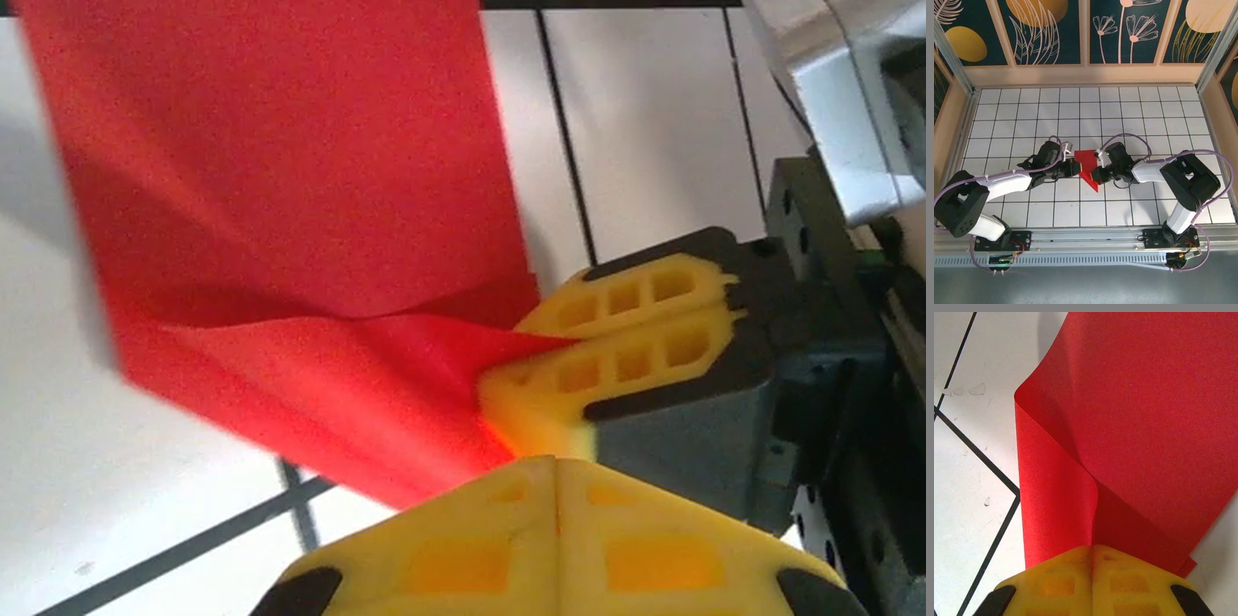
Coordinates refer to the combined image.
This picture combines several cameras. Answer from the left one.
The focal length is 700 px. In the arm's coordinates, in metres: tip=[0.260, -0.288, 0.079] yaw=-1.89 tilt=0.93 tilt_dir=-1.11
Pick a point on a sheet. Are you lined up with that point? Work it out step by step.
Sheet: at (279, 117)
Where the gripper would land if it went straight down: (319, 442)
Error right in the image ≈ -0.012 m
Error up in the image ≈ 0.067 m
Image right, in the arm's axes = (cos(yaw), sin(yaw)) = (cos(-1.89), sin(-1.89)) = (-0.314, -0.949)
Image up, in the arm's axes = (-sin(yaw), cos(yaw)) = (0.949, -0.314)
Move = error right · image right + error up · image up = -0.012 · (-0.314, -0.949) + 0.067 · (0.949, -0.314) = (0.067, -0.010) m
Goal = tip + move = (0.260, -0.288) + (0.067, -0.010) = (0.327, -0.298) m
Distance to move = √(0.067² + (-0.010)²) = 0.068 m
Lined up (within 0.02 m)? 0.068 ≥ 0.02, so no
